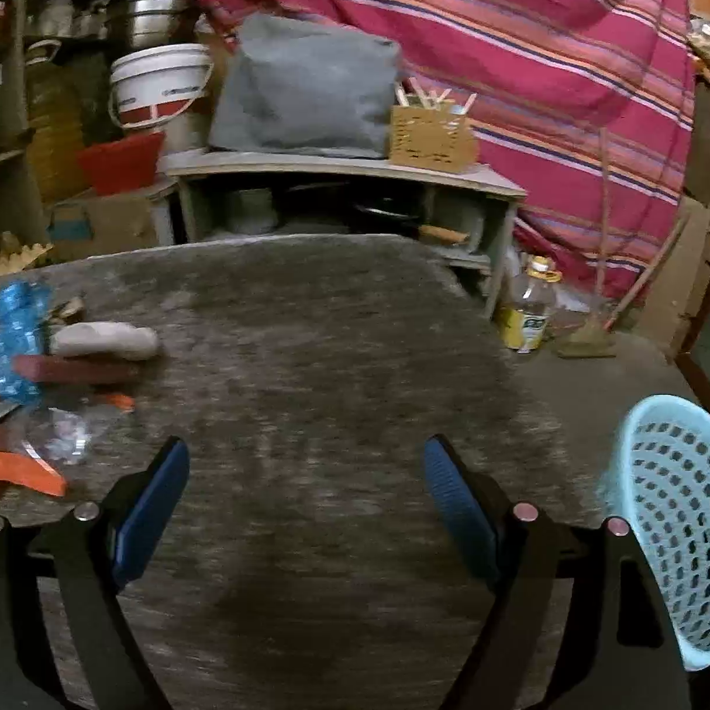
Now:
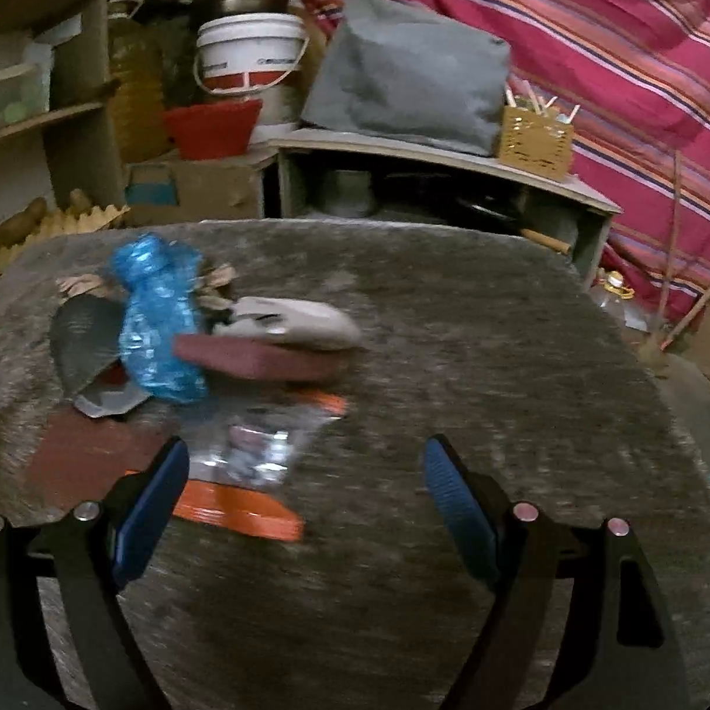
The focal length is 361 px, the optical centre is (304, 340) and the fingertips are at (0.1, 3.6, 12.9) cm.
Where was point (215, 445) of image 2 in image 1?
[48, 437]
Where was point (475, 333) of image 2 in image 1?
[280, 334]
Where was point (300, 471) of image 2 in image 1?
[95, 454]
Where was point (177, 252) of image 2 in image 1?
[36, 291]
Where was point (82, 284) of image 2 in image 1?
out of view
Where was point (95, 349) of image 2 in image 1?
out of view
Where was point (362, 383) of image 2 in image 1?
[158, 385]
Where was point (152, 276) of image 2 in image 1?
[11, 313]
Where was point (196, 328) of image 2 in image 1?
[37, 350]
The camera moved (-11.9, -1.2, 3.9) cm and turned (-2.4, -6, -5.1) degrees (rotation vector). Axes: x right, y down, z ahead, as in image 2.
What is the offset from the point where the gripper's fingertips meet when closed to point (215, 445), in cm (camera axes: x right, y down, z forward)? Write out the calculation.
In image 1: (48, 437)
Lens distortion: too large to triangulate
Depth: about 18.7 cm
Right of the camera: about -4.9 cm
Down from the camera: about 5.7 cm
Offset = (right, down, depth) - fingertips = (-4.9, 5.7, 18.7) - (0.1, 3.6, 12.9) = (-5.0, 2.1, 5.8) cm
Between the fingers? no
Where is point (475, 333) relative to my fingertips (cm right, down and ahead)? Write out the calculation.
In image 1: (280, 334)
Lens distortion: too large to triangulate
Depth: about 25.7 cm
Right of the camera: about 13.2 cm
Down from the camera: about -0.6 cm
Offset = (right, down, depth) - fingertips = (13.2, -0.6, 25.7) - (0.1, 3.6, 12.9) = (13.1, -4.2, 12.8) cm
Between the fingers? no
